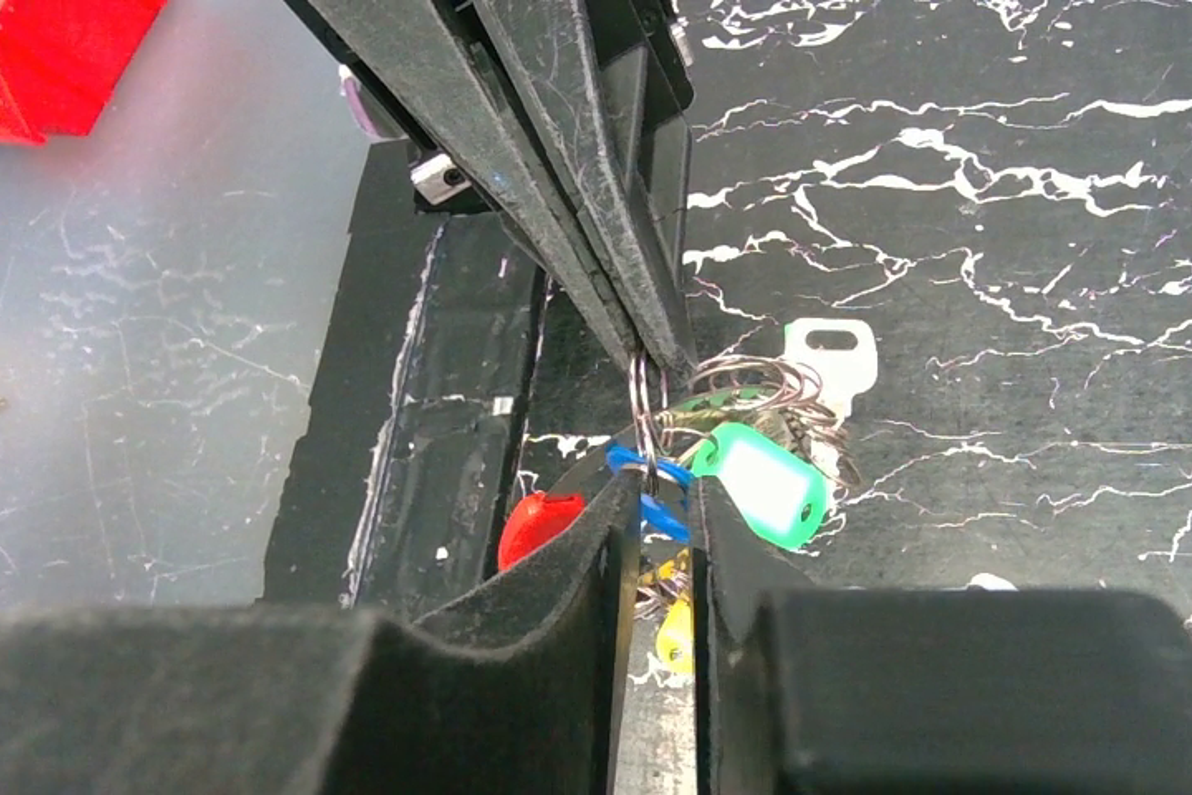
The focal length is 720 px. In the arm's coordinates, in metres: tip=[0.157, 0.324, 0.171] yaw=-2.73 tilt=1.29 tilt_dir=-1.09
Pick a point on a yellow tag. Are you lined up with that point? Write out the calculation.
Yellow tag: at (669, 645)
Where the gripper would land, going straight down: (764, 599)
Gap right in the picture ≈ -0.037 m
Gap up in the picture ≈ -0.018 m
Picture right, in the arm's axes = (cos(yaw), sin(yaw)) = (cos(-2.73), sin(-2.73)) = (-0.916, -0.400)
Picture up, in the arm's axes = (-sin(yaw), cos(yaw)) = (0.400, -0.916)
Move = gap right · picture right + gap up · picture up = -0.037 · (-0.916, -0.400) + (-0.018) · (0.400, -0.916) = (0.027, 0.031) m
New position = tip + move = (0.157, 0.324) + (0.027, 0.031) = (0.184, 0.355) m
Length of the move = √(0.027² + 0.031²) = 0.041 m
Lined up (within 0.02 m)? 0.041 ≥ 0.02, so no
